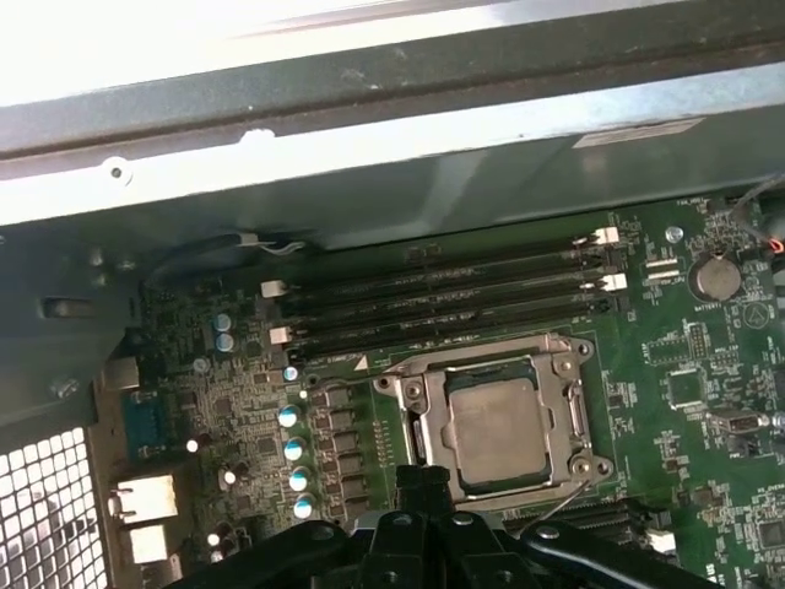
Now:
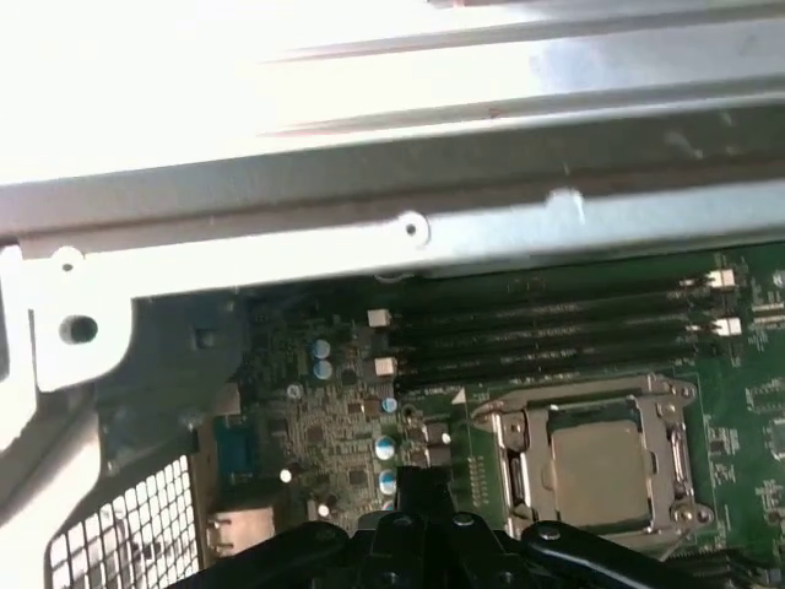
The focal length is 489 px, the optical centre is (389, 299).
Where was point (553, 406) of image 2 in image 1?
[451, 368]
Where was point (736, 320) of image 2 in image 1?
[622, 276]
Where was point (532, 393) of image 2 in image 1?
[433, 356]
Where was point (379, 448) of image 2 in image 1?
[282, 416]
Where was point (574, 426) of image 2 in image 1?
[472, 386]
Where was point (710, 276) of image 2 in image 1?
[596, 234]
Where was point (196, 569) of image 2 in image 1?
[97, 538]
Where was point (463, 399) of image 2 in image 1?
[365, 366]
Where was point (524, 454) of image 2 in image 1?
[424, 416]
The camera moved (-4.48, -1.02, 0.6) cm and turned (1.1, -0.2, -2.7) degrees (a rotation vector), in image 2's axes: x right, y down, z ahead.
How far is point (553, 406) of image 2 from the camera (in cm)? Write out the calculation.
Same point in image 1: (451, 368)
Lens distortion: small
With the camera's turn undone = (451, 368) rotated by (-1.1, 0.2, 2.7) degrees = (449, 381)
Shift in x = 449 − 553 = -104 px
Pixels from centre = 449 − 389 = 60 px
Depth = (focal length × move right − pixels from centre × move ahead) ÷ shift = (489 × (-4.48) − 60 × 0.6) ÷ (-104) = (-2190.72 − 36) ÷ (-104) = -2226.72 ÷ (-104) = 21.4 cm
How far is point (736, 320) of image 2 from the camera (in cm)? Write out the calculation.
Same point in image 1: (622, 276)
Lens distortion: small
With the camera's turn undone = (622, 276) rotated by (-1.1, 0.2, 2.7) degrees = (625, 296)
Shift in x = 625 − 736 = -111 px
Pixels from centre = 625 − 389 = 236 px
Depth = (focal length × move right − pixels from centre × move ahead) ÷ shift = (489 × (-4.48) − 236 × 0.6) ÷ (-111) = (-2190.72 − 141.6) ÷ (-111) = -2332.32 ÷ (-111) = 21.0 cm
